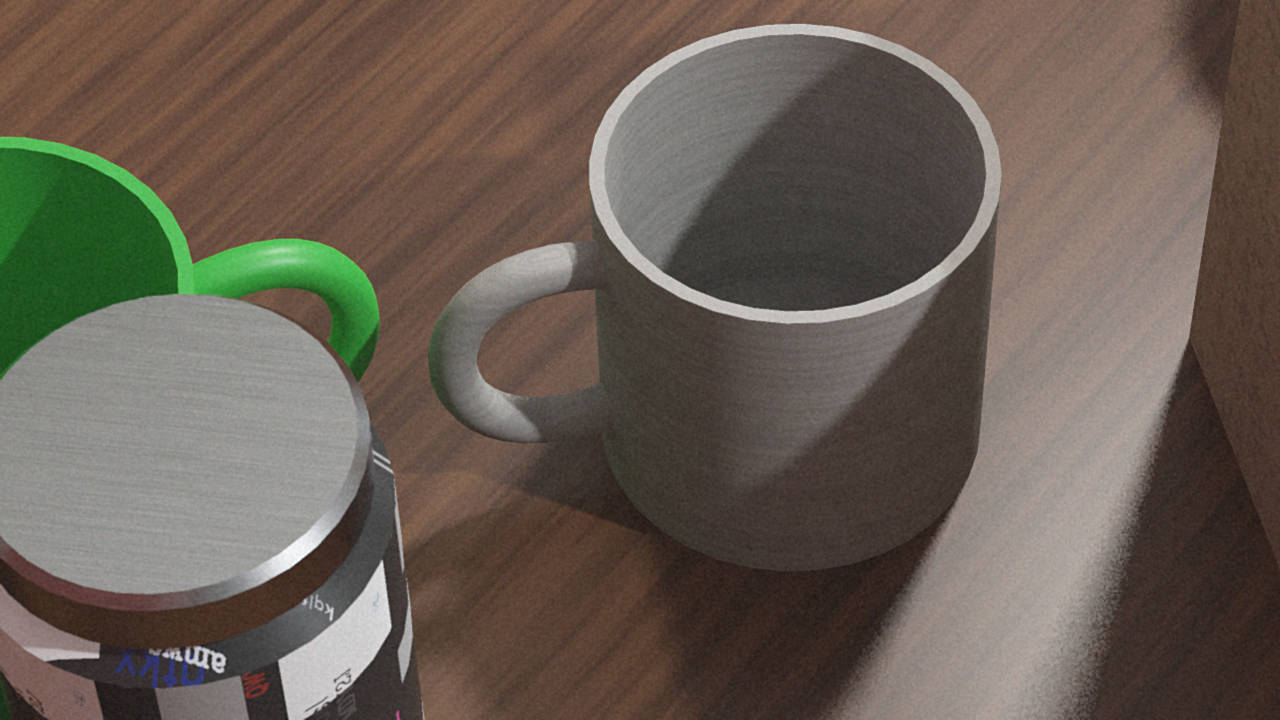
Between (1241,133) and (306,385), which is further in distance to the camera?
(1241,133)

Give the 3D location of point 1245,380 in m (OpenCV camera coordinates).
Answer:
(0.127, 0.004, 0.716)

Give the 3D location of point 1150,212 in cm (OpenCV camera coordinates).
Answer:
(11.6, -3.4, 78.0)

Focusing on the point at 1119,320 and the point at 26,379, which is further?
the point at 1119,320

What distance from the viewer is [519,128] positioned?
2.629 ft

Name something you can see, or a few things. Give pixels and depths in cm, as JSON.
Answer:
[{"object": "mug", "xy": [779, 224], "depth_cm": 75.1}]

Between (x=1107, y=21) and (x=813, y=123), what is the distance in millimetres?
124

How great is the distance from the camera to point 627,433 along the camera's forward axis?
71.2cm

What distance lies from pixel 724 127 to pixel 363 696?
17.2 cm

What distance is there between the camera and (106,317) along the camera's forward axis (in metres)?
0.606

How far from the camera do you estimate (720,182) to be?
737 mm

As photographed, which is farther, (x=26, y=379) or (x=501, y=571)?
(x=501, y=571)

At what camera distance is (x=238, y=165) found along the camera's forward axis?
79.6 cm

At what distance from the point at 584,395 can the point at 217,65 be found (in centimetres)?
15.5

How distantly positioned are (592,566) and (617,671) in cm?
2.7

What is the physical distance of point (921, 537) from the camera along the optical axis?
0.721 metres

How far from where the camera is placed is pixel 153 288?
701 millimetres

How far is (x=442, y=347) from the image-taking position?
2.255ft
